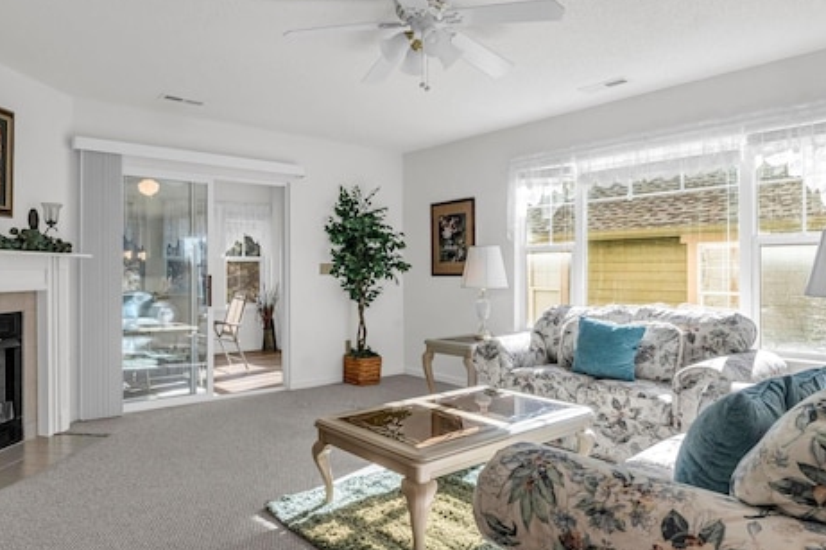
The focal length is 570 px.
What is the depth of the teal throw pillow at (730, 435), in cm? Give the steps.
Opposite edges: (774, 377), (697, 488)
Physical size ≈ 34.5 cm
Apparent size = sqrt((774 - 697)^2 + (488 - 377)^2) = 135 px
Distance from the camera = focal length * physical size / apparent size = 570 * 34.5 / 135 = 145.7 cm
